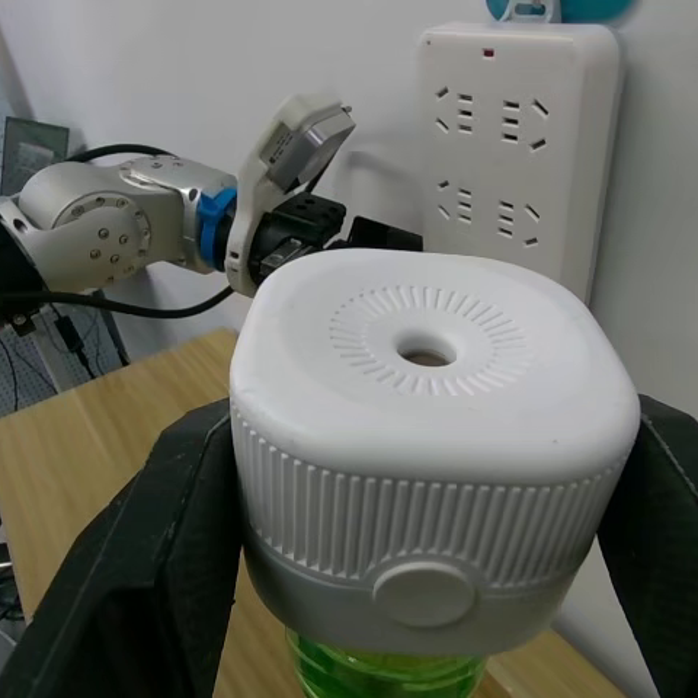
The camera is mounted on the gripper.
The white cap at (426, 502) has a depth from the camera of 0.07 m.
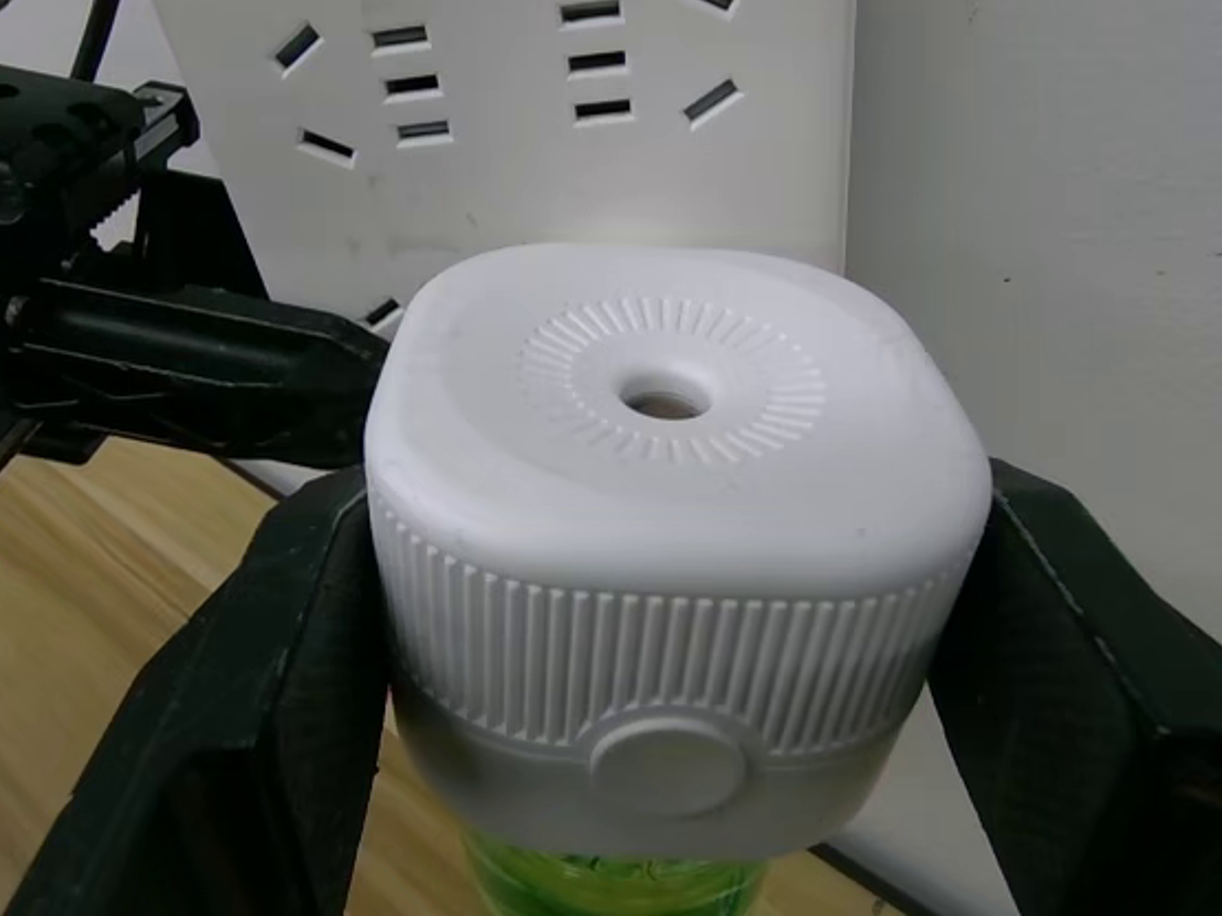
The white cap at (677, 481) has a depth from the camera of 0.07 m.
